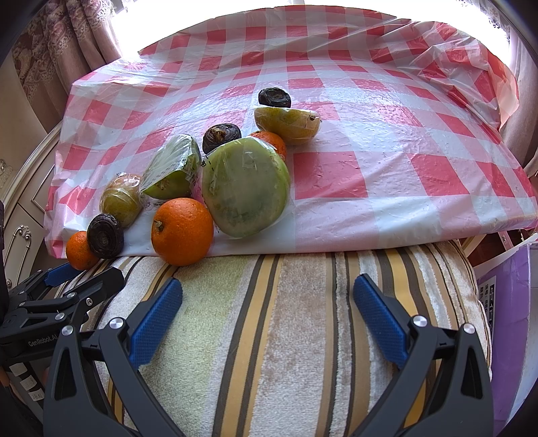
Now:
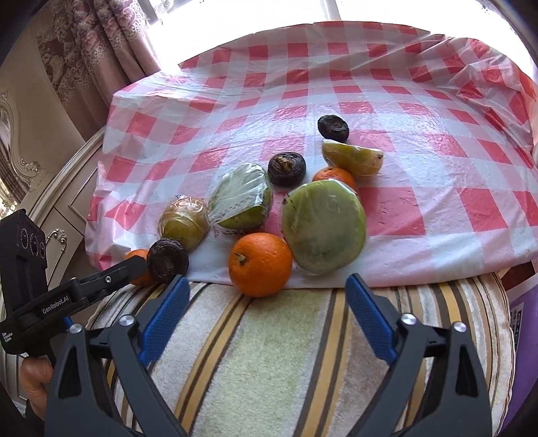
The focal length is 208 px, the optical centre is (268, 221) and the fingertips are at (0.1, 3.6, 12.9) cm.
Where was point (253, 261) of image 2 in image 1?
[169, 226]
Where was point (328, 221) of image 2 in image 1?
[245, 179]
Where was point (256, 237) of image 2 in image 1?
[173, 201]
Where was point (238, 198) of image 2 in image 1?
[164, 166]
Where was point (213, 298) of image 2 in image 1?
[144, 270]
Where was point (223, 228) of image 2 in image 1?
[154, 199]
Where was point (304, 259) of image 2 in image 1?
[225, 222]
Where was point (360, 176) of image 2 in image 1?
[293, 140]
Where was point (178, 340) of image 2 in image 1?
[110, 313]
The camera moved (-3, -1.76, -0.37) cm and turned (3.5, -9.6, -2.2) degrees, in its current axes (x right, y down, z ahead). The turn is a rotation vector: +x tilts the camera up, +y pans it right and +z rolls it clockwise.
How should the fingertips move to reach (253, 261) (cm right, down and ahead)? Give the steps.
Match in image 1: (169, 226)
Lens distortion: too large to triangulate
Depth ≈ 12.6 cm
Right of the camera = (x - centre x) × depth / focal length = (253 - 268) × 12.6 / 208 = -0.9 cm
Down from the camera = (y - centre y) × depth / focal length = (261 - 221) × 12.6 / 208 = 2.4 cm
From the fingertips = (right, down, depth) - fingertips = (-0.9, 2.4, 12.6) - (0.1, 3.6, 12.9) = (-1.0, -1.2, -0.3) cm
Between the fingers? maybe
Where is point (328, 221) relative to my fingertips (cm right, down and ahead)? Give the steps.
Match in image 1: (245, 179)
Lens distortion: small
Corrected for the turn = (245, 179) rotated by (-3.5, 9.6, 2.2) degrees = (281, 192)
Parallax in x = 281 - 328 = -47 px
Pixels from centre = 281 - 268 = 13 px
Depth = (focal length × move right - pixels from centre × move ahead) / parallax = (208 × (-3) - 13 × (-0.37)) / (-47) = (-624 - (-4.81)) / (-47) = -619.19 / (-47) = 13.2 cm
Right of the camera = (x - centre x) × depth / focal length = (328 - 268) × 13.2 / 208 = 3.8 cm
Down from the camera = (y - centre y) × depth / focal length = (221 - 221) × 13.2 / 208 = 0.0 cm
From the fingertips = (right, down, depth) - fingertips = (3.8, 0.0, 13.2) - (0.1, 3.6, 12.9) = (3.7, -3.6, 0.3) cm
Between the fingers? no
